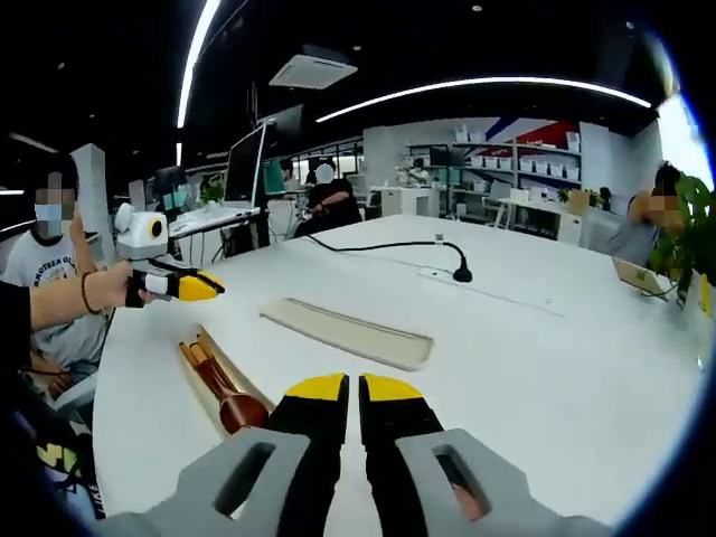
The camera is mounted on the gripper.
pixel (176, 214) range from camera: 114 inches
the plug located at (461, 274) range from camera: 15 inches
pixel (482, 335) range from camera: 10 inches
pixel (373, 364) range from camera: 9 inches
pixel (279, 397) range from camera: 7 inches
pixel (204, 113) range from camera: 114 inches
